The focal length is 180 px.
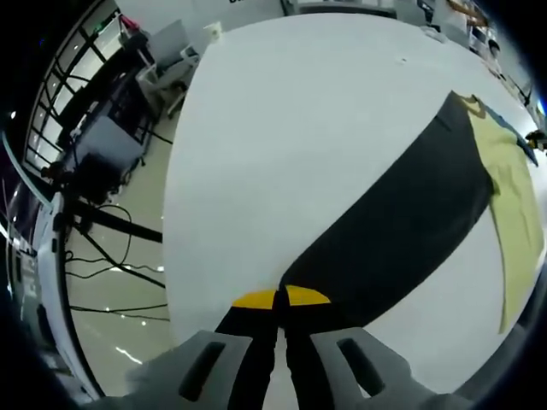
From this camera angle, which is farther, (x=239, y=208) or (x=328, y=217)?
(x=239, y=208)

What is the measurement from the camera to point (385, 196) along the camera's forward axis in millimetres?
143

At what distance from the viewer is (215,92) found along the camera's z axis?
0.281 meters

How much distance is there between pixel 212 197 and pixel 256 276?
101 millimetres

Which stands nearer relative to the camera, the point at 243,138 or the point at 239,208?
the point at 239,208

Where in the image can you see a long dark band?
(402, 222)

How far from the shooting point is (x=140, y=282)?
3.408ft

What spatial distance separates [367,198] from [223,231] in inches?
5.69

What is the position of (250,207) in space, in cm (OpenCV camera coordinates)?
(-2.7, 0.2, 18.4)

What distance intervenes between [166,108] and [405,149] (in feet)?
8.046

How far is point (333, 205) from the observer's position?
16.7cm

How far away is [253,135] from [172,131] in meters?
1.747

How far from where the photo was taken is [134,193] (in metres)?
1.326

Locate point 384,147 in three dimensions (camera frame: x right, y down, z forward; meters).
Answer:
(0.123, -0.066, 0.175)

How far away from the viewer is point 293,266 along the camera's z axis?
14.2cm

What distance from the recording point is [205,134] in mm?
240

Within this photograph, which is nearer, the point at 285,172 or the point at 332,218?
the point at 332,218

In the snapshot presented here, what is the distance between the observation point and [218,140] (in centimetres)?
22.9
